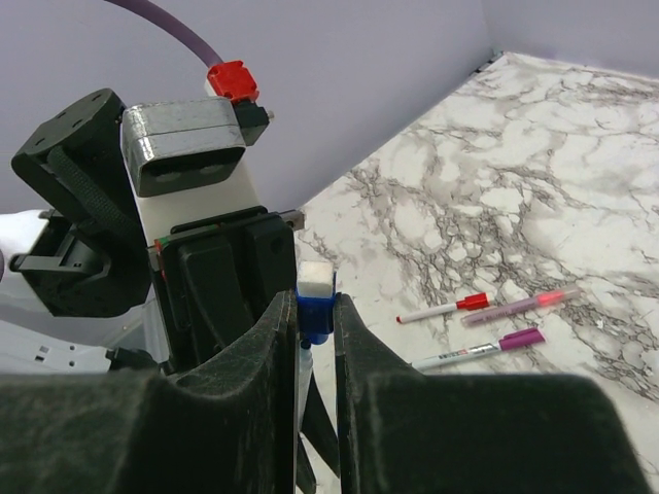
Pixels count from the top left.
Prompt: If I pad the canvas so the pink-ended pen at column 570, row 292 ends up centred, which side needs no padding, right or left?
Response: left

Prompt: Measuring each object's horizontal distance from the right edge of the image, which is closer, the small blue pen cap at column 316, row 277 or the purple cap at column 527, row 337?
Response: the purple cap

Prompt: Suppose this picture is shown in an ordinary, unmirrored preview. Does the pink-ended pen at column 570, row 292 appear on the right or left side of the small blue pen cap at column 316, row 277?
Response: right

